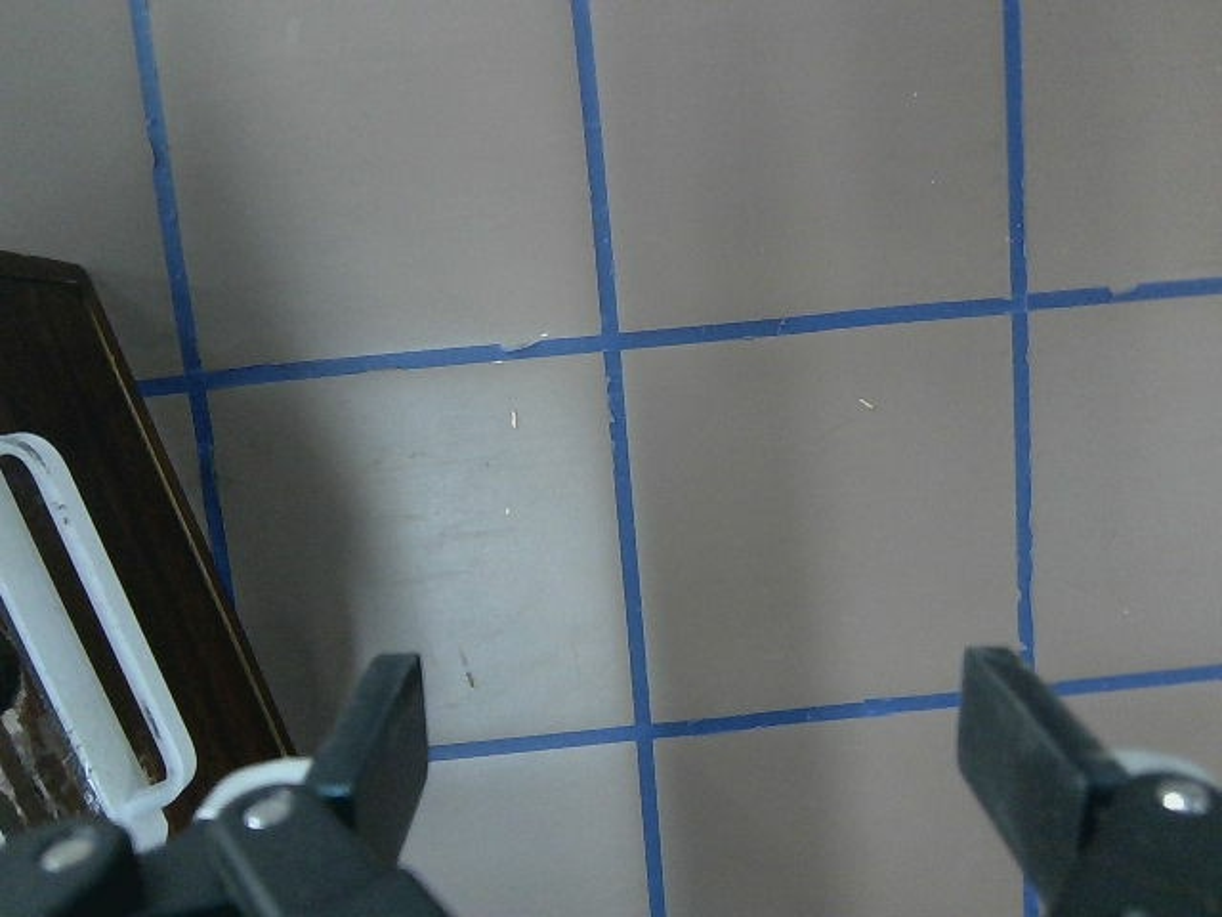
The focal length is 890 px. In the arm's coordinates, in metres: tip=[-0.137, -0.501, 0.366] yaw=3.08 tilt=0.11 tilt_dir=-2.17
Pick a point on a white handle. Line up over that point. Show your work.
White handle: pixel (134, 803)
Going straight down, the gripper lands at: (627, 452)
Gap right in the image: about -0.214 m
Gap up in the image: about -0.126 m
Image right, in the arm's axes = (cos(yaw), sin(yaw)) = (cos(3.08), sin(3.08)) = (-0.998, 0.062)
Image up, in the arm's axes = (-sin(yaw), cos(yaw)) = (-0.062, -0.998)
Move = gap right * image right + gap up * image up = -0.214 * (-0.998, 0.062) + (-0.126) * (-0.062, -0.998) = (0.221, 0.112) m
Target = tip + move = (-0.137, -0.501) + (0.221, 0.112) = (0.084, -0.389) m
Distance to move = sqrt(0.221^2 + 0.112^2) = 0.248 m
Lined up already (within 0.02 m)? 0.248 >= 0.02, so no
